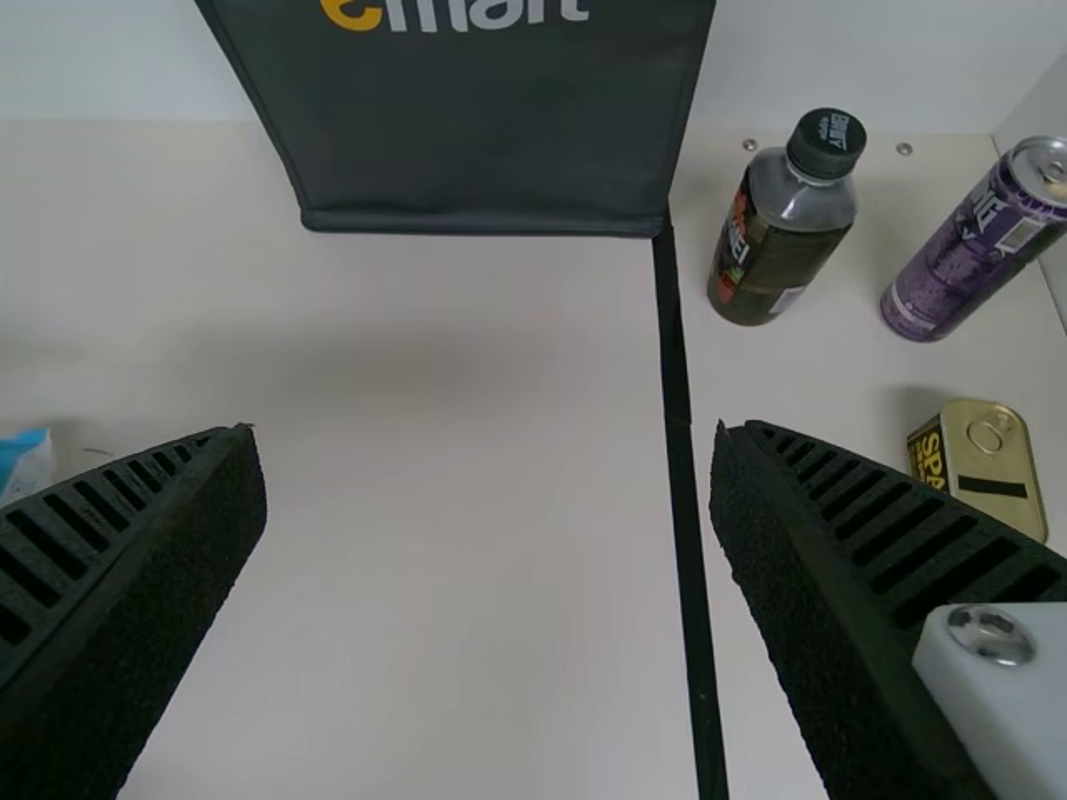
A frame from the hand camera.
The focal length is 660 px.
width check, the bottle at pixel (791, 217) vs 5 in: is it wider
Reply YES or NO.
Answer:
NO
distance from camera to the bottle at pixel (791, 217)?
Answer:
15.7 in
Tell me the distance from the viewpoint to the purple can.
Answer:
15.2 in
